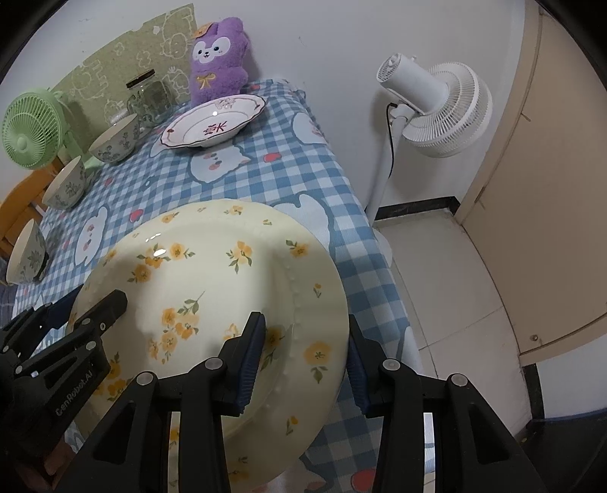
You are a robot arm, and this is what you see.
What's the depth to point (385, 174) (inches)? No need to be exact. 24 in
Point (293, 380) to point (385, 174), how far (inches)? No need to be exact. 26 in
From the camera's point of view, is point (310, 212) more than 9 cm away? Yes
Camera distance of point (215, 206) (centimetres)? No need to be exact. 16 cm
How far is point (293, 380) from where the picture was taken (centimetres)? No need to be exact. 9 cm
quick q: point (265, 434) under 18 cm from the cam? Yes
